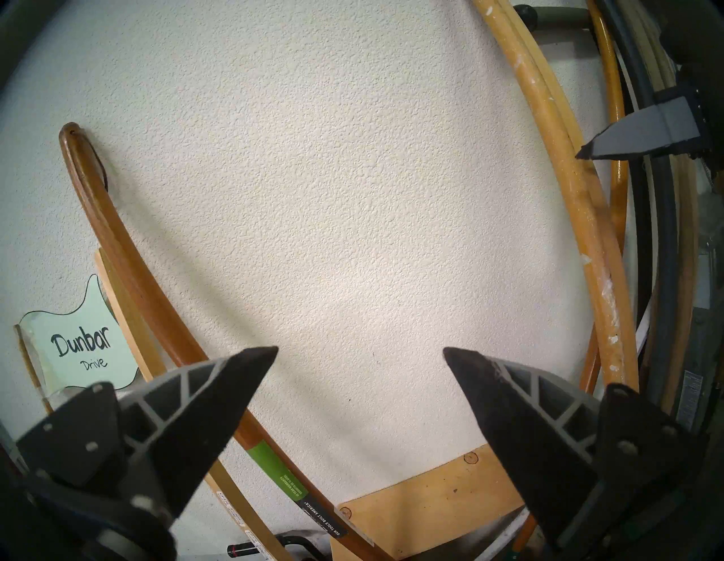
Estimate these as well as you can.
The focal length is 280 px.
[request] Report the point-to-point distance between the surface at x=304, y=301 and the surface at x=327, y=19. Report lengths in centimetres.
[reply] 33.0 centimeters
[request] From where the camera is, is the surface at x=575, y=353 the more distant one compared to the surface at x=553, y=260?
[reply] yes
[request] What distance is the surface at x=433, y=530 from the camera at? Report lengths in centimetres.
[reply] 40.9 centimeters
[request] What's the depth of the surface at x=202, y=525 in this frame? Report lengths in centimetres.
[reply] 46.3 centimeters
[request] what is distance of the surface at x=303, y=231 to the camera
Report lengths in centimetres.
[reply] 32.6 centimeters
